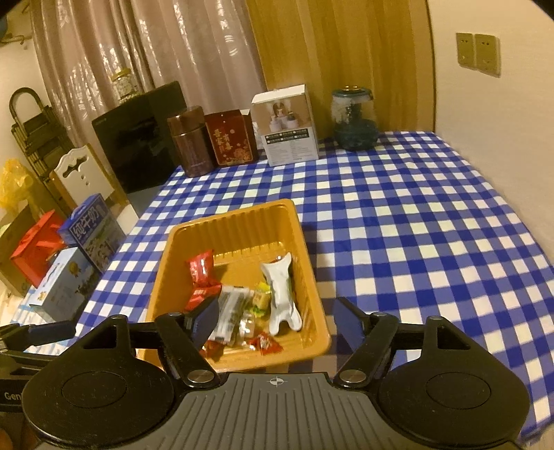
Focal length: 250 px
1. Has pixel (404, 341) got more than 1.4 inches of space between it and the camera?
Yep.
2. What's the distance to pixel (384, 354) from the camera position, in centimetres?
It's 6.5 centimetres away.
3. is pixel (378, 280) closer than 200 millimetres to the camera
Nope.
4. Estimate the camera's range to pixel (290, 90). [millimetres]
It's about 566 millimetres away.
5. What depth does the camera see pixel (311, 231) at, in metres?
Roughly 0.447 metres from the viewpoint.
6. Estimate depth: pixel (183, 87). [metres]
Estimated at 1.401 metres.
